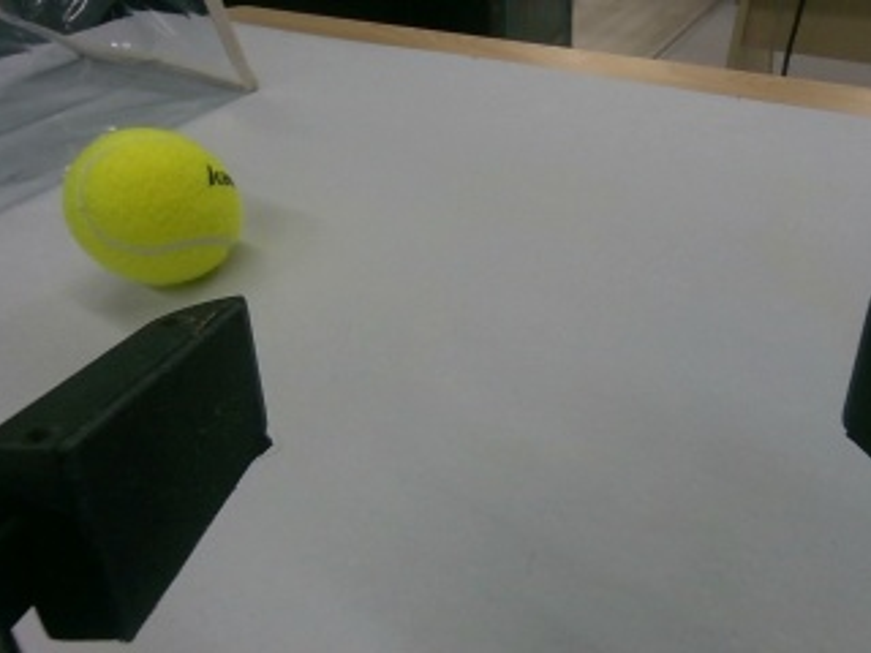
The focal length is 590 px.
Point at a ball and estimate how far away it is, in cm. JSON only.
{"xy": [151, 205], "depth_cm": 23.0}
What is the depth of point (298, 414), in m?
0.211
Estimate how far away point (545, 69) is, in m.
0.434
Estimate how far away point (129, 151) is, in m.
0.232
